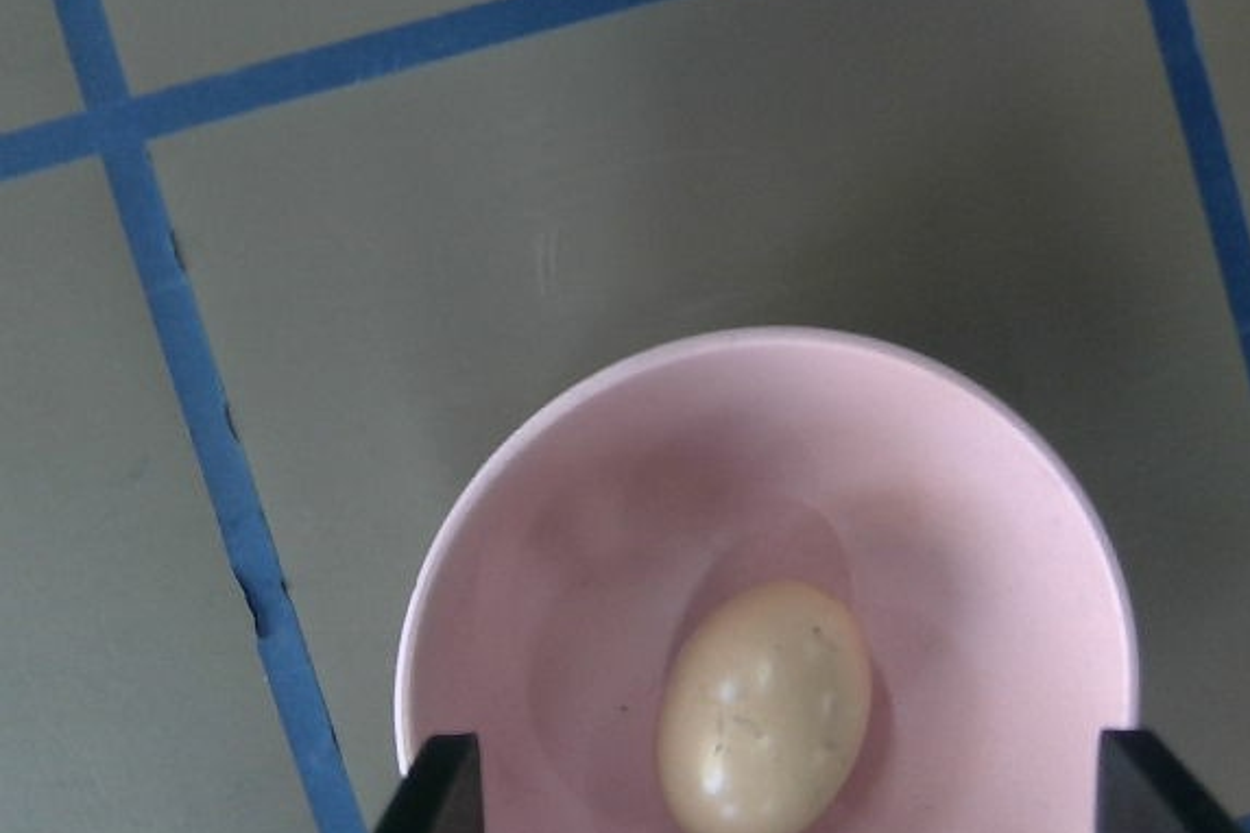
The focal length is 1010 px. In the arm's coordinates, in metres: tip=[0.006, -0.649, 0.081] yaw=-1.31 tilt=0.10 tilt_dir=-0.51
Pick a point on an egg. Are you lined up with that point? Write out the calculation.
Egg: at (768, 690)
Spot straight below the gripper: (748, 669)
Gap right in the picture ≈ 0.004 m
Gap up in the picture ≈ -0.004 m
Picture right, in the arm's axes = (cos(yaw), sin(yaw)) = (cos(-1.31), sin(-1.31)) = (0.258, -0.966)
Picture up, in the arm's axes = (-sin(yaw), cos(yaw)) = (0.966, 0.258)
Move = gap right × picture right + gap up × picture up = 0.004 × (0.258, -0.966) + (-0.004) × (0.966, 0.258) = (-0.003, -0.005) m
Target = tip + move = (0.006, -0.649) + (-0.003, -0.005) = (0.003, -0.654) m
Distance to move = √((-0.003)² + (-0.005)²) = 0.006 m
Lined up (within 0.02 m)? 0.006 < 0.02, so yes
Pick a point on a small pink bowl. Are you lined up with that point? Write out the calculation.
Small pink bowl: at (729, 461)
Spot straight below the gripper: (748, 669)
Gap right in the picture ≈ -0.003 m
Gap up in the picture ≈ 0.041 m
Picture right, in the arm's axes = (cos(yaw), sin(yaw)) = (cos(-1.31), sin(-1.31)) = (0.258, -0.966)
Picture up, in the arm's axes = (-sin(yaw), cos(yaw)) = (0.966, 0.258)
Move = gap right × picture right + gap up × picture up = -0.003 × (0.258, -0.966) + 0.041 × (0.966, 0.258) = (0.039, 0.013) m
Target = tip + move = (0.006, -0.649) + (0.039, 0.013) = (0.045, -0.636) m
Distance to move = √(0.039² + 0.013²) = 0.041 m
Lined up (within 0.02 m)? 0.041 ≥ 0.02, so no
